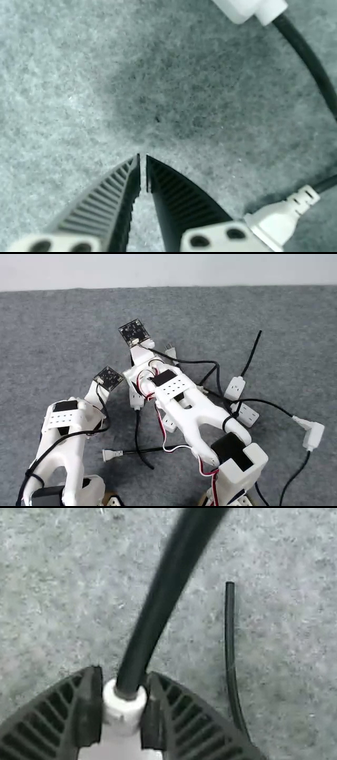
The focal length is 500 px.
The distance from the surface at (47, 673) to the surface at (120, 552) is 5.3 centimeters.
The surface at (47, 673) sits 17.9 centimeters from the camera.
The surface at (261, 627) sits 18.4 centimeters from the camera.
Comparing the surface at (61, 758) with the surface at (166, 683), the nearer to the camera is the surface at (61, 758).
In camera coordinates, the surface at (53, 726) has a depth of 11.0 centimeters.
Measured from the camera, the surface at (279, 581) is 18.8 centimeters away.
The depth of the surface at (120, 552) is 18.9 centimeters.
